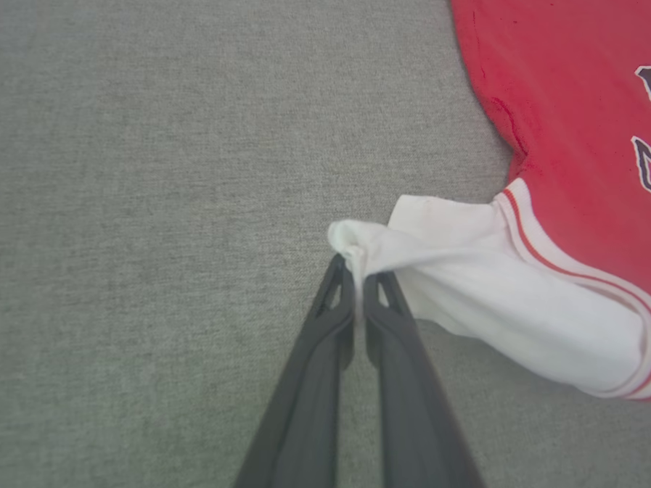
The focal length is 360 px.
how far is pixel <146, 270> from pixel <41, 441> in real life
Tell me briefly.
Looks like 0.065 m.
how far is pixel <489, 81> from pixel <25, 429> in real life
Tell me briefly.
Looks like 0.263 m.
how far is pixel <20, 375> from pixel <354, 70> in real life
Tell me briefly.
Looks like 0.203 m.
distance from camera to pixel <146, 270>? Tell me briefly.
About 0.149 m.
